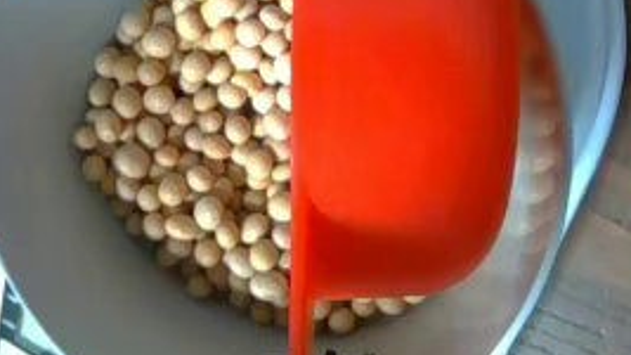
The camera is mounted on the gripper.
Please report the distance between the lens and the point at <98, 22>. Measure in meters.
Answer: 0.175 m
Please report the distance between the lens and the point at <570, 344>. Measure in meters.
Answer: 0.208 m
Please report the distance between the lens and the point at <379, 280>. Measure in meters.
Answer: 0.097 m
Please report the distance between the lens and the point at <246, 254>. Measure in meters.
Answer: 0.177 m
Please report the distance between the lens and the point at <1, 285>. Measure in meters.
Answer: 0.245 m
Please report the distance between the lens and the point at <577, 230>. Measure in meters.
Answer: 0.202 m
